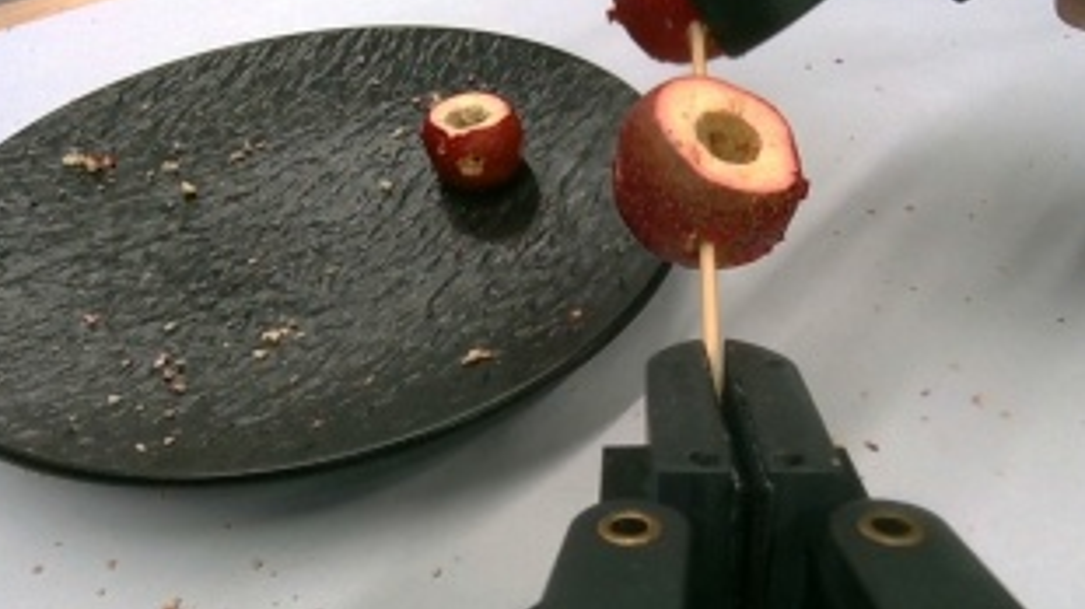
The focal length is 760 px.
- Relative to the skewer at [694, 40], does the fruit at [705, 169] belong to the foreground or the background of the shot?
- The foreground.
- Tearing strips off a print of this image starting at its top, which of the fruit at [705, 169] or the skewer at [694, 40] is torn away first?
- The skewer.
